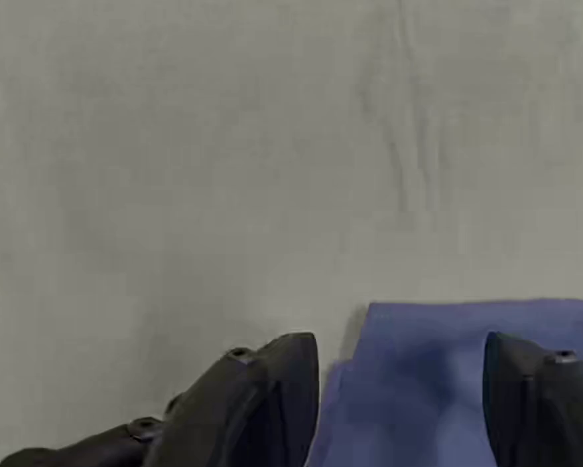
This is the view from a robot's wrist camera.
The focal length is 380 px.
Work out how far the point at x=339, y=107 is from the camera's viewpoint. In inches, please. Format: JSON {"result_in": 8.1}
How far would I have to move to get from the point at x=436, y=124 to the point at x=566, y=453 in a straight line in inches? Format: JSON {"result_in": 7.1}
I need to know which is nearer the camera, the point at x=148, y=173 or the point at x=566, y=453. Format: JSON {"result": "point at x=566, y=453"}
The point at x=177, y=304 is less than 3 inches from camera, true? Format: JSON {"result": false}
